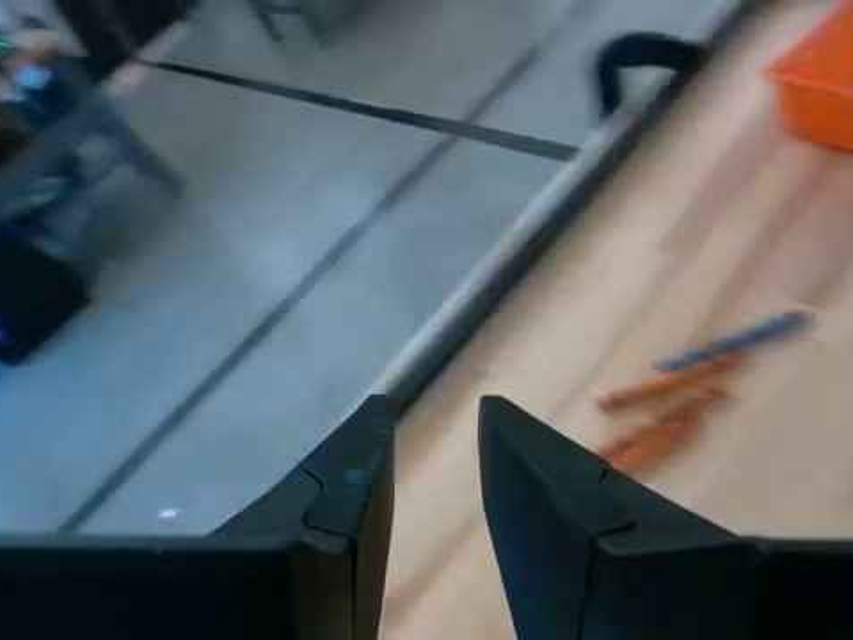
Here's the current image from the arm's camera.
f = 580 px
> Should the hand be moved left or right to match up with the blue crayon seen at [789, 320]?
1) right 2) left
1
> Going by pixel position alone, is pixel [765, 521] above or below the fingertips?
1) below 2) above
1
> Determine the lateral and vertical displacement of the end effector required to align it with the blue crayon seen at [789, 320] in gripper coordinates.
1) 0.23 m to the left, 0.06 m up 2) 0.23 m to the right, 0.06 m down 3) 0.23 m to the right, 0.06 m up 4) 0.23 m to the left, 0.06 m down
2
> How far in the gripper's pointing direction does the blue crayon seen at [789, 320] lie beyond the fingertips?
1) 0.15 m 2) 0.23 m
2
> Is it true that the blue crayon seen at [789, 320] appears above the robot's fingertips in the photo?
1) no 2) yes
2
